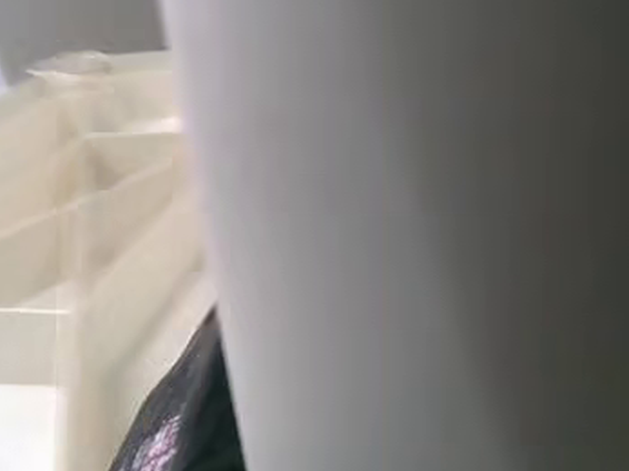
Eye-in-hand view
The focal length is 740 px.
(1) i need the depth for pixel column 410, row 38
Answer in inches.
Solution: 1.6 inches
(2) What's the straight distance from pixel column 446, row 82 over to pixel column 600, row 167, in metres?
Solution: 0.010 metres
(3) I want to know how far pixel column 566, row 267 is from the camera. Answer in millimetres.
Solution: 44 millimetres
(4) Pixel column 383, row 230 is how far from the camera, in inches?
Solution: 1.8 inches
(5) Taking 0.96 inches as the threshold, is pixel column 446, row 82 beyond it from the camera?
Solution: Yes
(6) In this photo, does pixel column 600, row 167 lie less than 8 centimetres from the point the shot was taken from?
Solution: Yes
